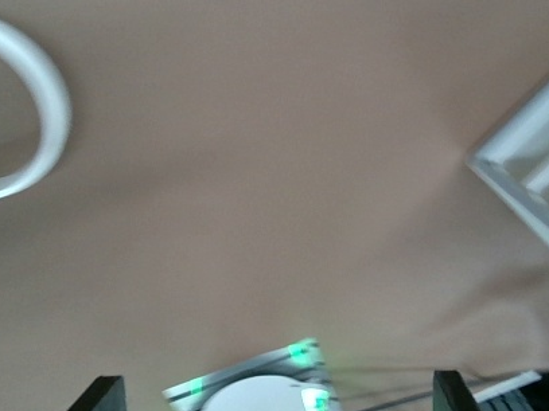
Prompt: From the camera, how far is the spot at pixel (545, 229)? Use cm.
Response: approx. 46.7 cm

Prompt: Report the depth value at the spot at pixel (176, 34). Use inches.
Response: approx. 17.5 in

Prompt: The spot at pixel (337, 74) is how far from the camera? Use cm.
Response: approx. 48.7 cm

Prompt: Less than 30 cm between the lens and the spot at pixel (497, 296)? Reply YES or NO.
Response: NO

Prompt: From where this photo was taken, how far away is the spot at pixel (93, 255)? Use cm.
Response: approx. 54.4 cm

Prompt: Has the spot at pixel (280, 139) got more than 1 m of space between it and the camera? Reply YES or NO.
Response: NO

